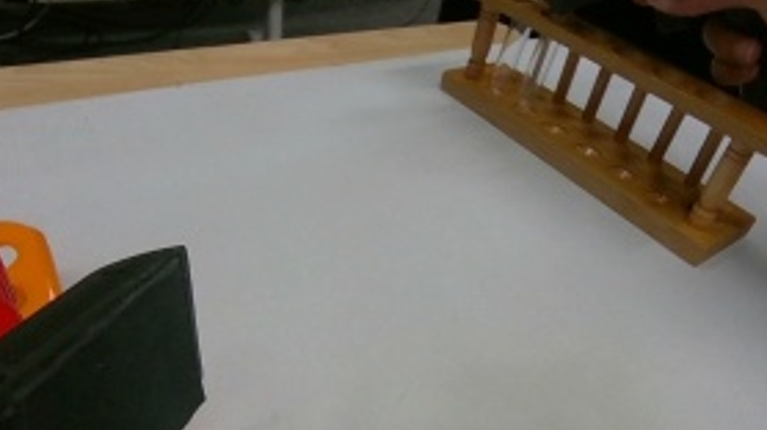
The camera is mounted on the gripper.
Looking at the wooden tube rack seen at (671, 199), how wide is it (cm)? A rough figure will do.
9 centimeters
